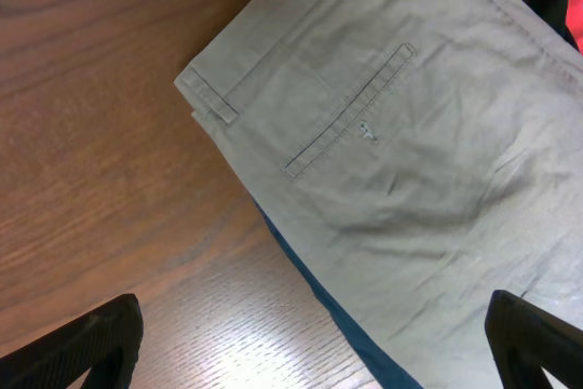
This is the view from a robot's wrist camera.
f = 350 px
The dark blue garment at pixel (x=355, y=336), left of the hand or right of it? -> Right
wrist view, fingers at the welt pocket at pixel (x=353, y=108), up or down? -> Up
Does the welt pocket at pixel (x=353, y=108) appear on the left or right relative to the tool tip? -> Right
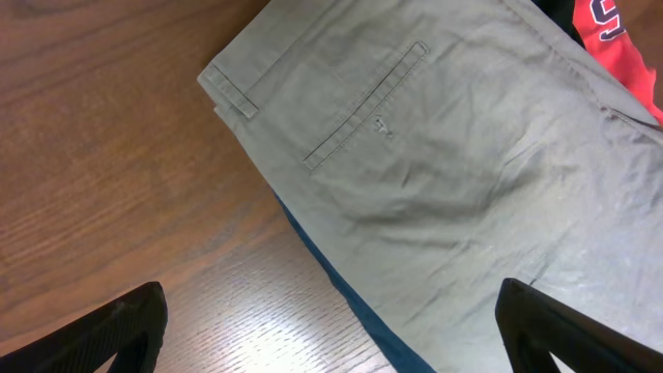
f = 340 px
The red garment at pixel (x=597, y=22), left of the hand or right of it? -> Right
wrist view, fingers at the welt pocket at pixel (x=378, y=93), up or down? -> Up
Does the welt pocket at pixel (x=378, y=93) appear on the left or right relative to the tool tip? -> Right
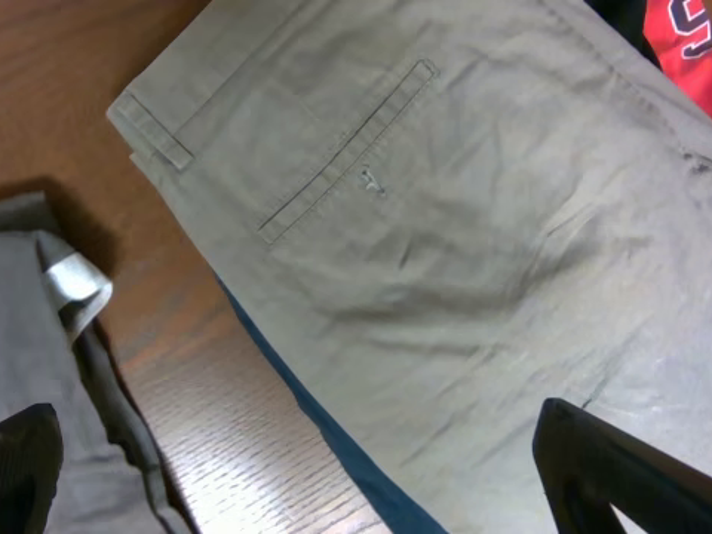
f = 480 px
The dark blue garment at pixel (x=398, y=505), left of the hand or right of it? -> Right
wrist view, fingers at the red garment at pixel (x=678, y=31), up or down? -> Up
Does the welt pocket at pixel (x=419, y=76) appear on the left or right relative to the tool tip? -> Right
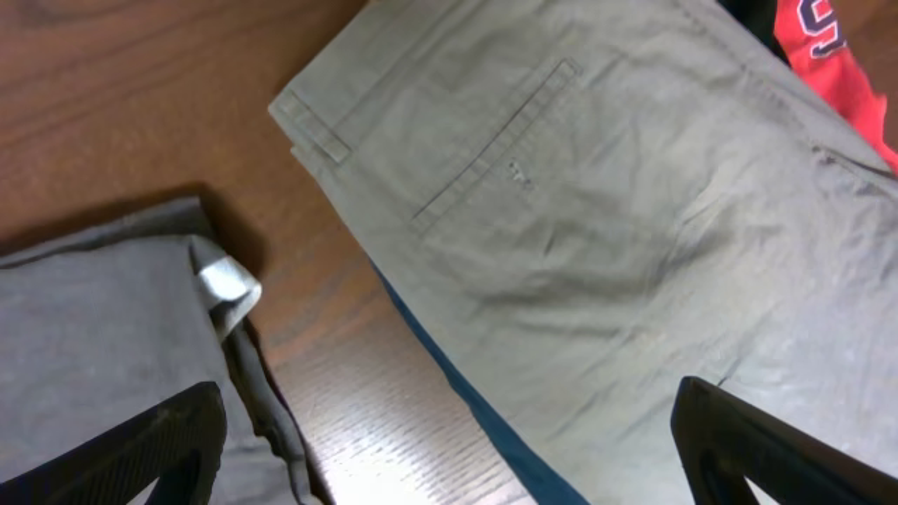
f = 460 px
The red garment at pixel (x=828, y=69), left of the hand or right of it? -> Right
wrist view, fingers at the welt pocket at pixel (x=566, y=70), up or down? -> Up
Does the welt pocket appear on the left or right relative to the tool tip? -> Right
